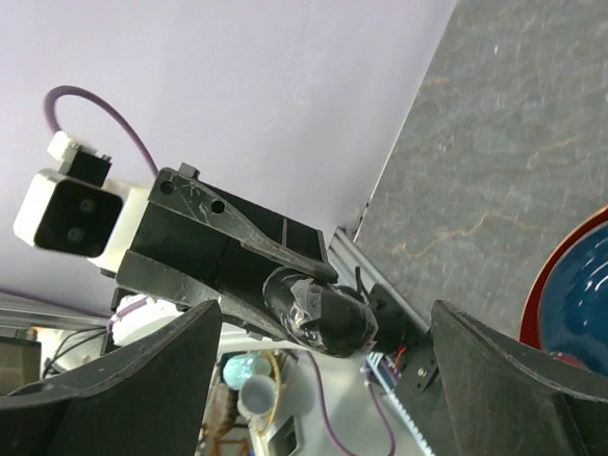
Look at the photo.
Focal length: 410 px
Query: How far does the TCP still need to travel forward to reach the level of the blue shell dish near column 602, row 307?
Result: 10.6cm
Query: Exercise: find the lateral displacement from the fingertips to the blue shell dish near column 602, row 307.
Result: 23.6cm to the right
